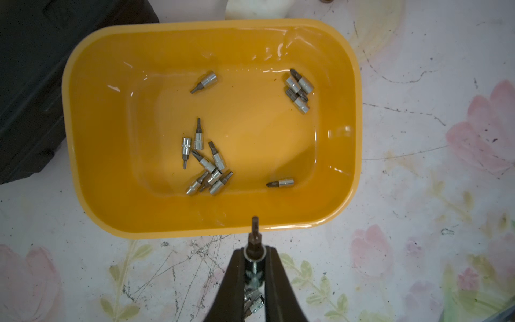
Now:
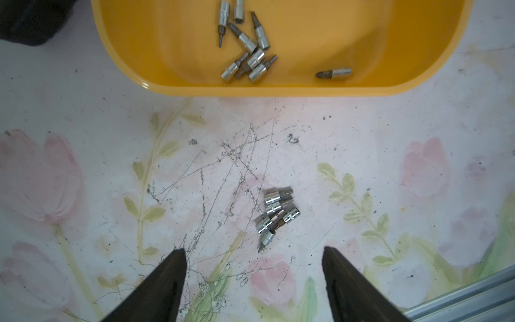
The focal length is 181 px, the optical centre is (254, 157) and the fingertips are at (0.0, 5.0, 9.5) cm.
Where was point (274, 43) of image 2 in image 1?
[230, 162]
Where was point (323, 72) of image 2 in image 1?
[271, 183]
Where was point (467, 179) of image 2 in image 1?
[408, 257]
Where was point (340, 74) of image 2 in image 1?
[285, 185]
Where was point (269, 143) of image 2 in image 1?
[232, 240]
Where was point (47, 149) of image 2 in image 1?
[28, 260]
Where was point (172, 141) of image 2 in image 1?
[146, 244]
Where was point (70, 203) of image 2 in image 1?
[47, 308]
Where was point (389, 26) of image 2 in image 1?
[319, 146]
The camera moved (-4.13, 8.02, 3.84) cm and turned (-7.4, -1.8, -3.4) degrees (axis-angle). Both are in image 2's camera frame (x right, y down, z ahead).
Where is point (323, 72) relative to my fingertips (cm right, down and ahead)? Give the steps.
Match in image 1: (271, 183)
Lens distortion: small, but non-square pixels can throw off triangulation
Depth by eye ~ 17.7 cm
Right of the camera ~ 6.8 cm
Down from the camera ~ -7.7 cm
From the fingertips = (right, down, depth) - fingertips = (6.8, -7.7, 17.7) - (0.0, 5.0, 9.5) = (6.8, -12.7, 8.2) cm
Would closing now pinch that exact spot? no
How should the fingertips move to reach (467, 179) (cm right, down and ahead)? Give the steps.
Match in image 1: (408, 257)
Lens distortion: small
With the camera's turn undone = (408, 257) rotated by (7.4, 1.8, 3.4) degrees = (402, 239)
Parallax in x = 402 - 467 = -65 px
Pixels from centre = 402 - 254 = 148 px
Depth = (focal length * move right - pixels from centre * move ahead) / parallax = (181 * (-4.13) - 148 * 3.84) / (-65) = (-747.53 - 568.32) / (-65) = -1315.85 / (-65) = 20.2 cm
Right of the camera ~ 24.0 cm
Down from the camera ~ 2.4 cm
From the fingertips = (right, down, depth) - fingertips = (24.0, 2.4, 20.2) - (0.0, 5.0, 9.5) = (24.0, -2.6, 10.7) cm
Would closing now pinch that exact spot? no
